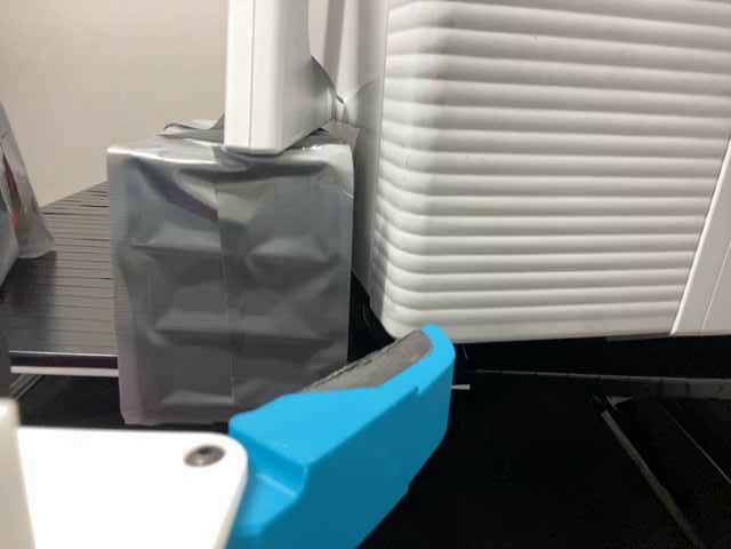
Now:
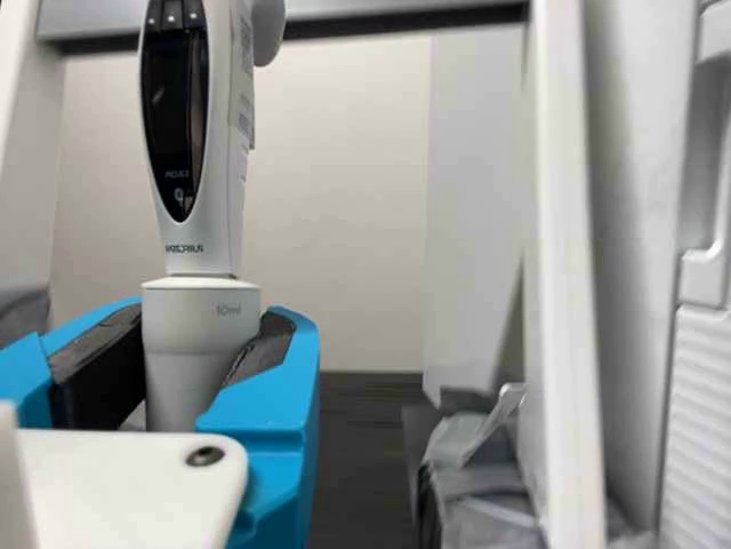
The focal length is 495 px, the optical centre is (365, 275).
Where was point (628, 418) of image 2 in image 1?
[368, 62]
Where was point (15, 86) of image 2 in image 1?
out of view
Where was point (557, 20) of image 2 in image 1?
out of view
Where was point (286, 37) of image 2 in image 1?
out of view
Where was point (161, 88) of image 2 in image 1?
moved
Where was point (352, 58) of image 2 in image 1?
out of view
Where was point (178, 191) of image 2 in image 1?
moved
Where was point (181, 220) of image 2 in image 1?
out of view
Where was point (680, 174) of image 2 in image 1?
out of view
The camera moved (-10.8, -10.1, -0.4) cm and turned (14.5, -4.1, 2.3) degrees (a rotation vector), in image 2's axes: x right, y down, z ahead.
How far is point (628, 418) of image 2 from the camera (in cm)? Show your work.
Match in image 1: (368, 62)
Lens distortion: small
With the camera's turn undone = (368, 62) rotated by (-14.5, 4.1, -2.3) degrees = (397, 198)
Shift in x = 397 - 628 = -231 px
Pixels from centre = 397 - 365 = 32 px
Depth = (focal length · move right - pixels from centre · move ahead) / shift = (495 · (-10.8) - 32 · (-0.4)) / (-231) = (-5346 - (-12.8)) / (-231) = -5333.2 / (-231) = 23.1 cm
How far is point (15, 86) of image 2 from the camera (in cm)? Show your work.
Match in image 1: out of view, so can't triangulate
Depth ≈ 24.9 cm
